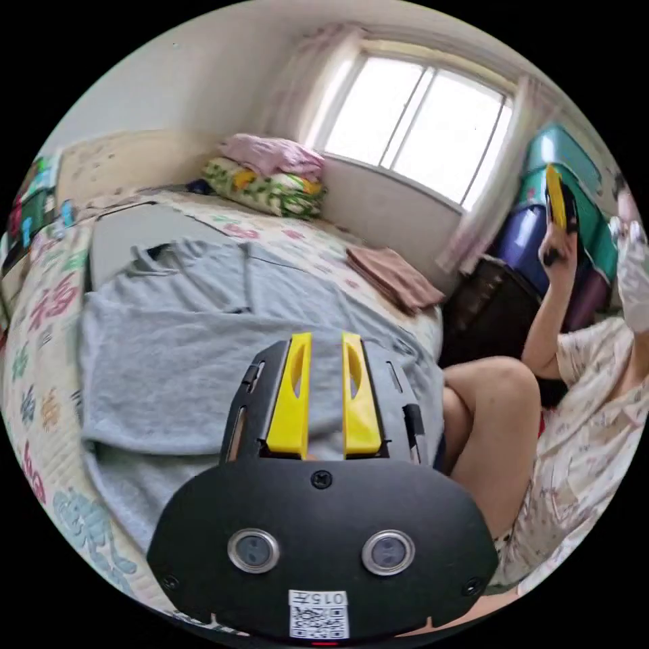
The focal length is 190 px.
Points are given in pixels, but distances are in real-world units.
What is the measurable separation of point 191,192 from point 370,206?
1.495m

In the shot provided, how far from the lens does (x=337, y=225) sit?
55.89 inches

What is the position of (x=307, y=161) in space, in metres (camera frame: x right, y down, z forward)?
(-0.157, -1.207, 1.020)

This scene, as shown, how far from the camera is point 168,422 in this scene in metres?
0.155

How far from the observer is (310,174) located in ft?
3.724

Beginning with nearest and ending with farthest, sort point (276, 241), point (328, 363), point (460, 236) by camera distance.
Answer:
point (328, 363) < point (276, 241) < point (460, 236)

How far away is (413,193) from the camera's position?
104.1 cm

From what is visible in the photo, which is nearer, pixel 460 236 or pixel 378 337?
pixel 378 337

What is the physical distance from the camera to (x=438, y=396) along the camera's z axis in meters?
0.344

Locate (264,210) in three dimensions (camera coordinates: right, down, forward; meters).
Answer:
(-0.417, -0.780, 1.035)

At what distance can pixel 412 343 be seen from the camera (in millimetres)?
457

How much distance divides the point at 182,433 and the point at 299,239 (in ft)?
2.782

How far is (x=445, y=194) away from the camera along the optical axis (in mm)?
1097

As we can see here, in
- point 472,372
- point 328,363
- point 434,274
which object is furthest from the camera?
point 434,274

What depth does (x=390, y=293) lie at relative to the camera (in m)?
0.655

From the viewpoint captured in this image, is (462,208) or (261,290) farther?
(462,208)

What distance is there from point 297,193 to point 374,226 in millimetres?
617

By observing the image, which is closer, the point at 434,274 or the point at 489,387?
the point at 489,387

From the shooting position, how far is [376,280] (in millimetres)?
684

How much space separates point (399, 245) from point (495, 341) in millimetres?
963

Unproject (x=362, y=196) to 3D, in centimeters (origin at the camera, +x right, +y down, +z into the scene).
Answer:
(24.9, -103.2, 121.8)

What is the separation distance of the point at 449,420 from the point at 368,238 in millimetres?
1391

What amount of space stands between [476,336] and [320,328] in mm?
735
